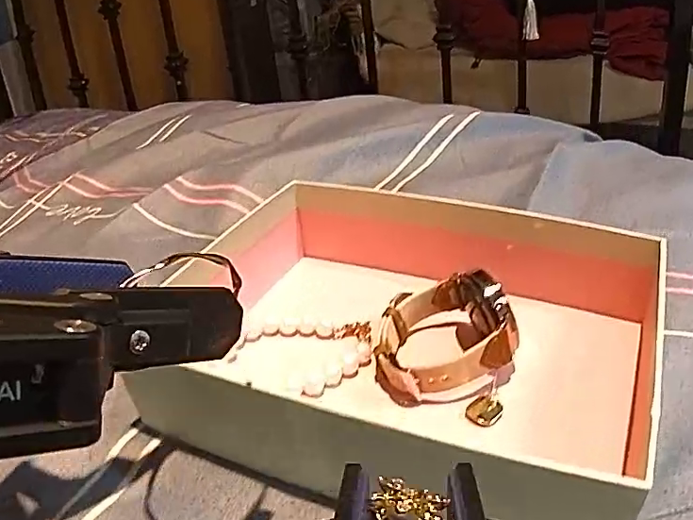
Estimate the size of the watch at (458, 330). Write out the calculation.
Real span ≈ 5.9 cm
Edge pixels: (375, 359), (511, 312)
Apparent span = √((511 − 375)² + (359 − 312)²) = 144 px
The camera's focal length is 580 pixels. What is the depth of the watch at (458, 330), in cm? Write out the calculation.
Depth = focal length × real span ÷ apparent span = 580 × 5.9 ÷ 144 = 23.8 cm
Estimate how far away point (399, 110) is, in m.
0.483
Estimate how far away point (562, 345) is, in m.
0.264
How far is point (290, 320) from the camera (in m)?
0.283
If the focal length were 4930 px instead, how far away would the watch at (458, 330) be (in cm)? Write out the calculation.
Depth = focal length × real span ÷ apparent span = 4930 × 5.9 ÷ 144 = 202.0 cm
